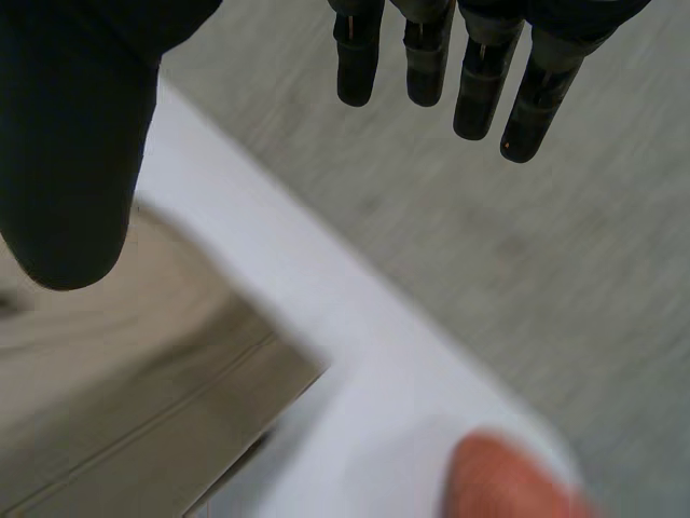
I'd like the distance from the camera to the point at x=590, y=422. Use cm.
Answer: 58.0 cm from the camera.
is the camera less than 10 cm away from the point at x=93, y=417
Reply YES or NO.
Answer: NO
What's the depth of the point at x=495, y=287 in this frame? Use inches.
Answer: Somewhere near 23.1 in.
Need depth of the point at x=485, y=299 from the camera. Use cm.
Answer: 59.4 cm.
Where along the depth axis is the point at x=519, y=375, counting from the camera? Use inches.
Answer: About 23.6 in.
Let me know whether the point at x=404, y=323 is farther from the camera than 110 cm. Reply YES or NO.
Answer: NO
